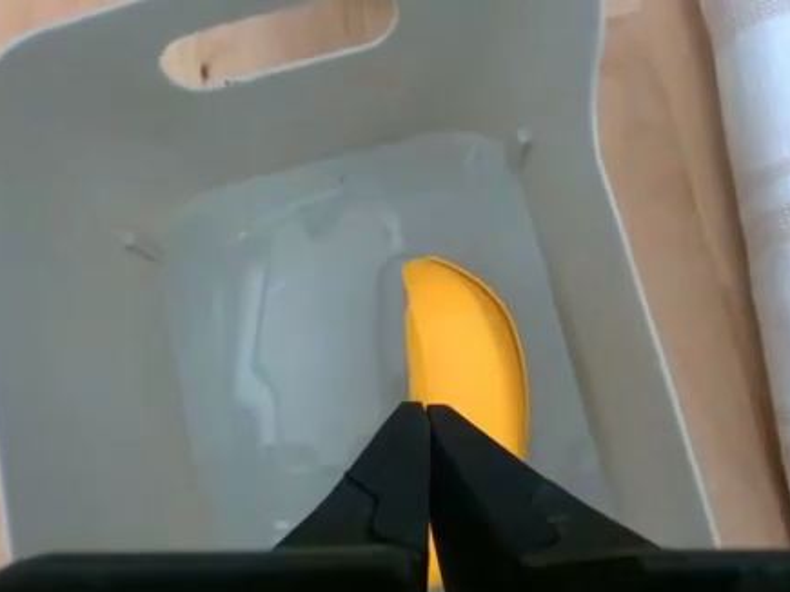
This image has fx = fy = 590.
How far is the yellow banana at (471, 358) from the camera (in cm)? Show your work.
True span ~ 3.2 cm
Opposite edges: (405, 361), (523, 356)
Apparent span = sqrt((523 - 405)**2 + (361 - 356)**2) = 118 px
Distance from the camera = focal length * true span / apparent span = 590 * 3.2 / 118 = 16.0 cm
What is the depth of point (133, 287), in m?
0.179
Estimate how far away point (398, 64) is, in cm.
15.3
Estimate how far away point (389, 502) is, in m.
0.068
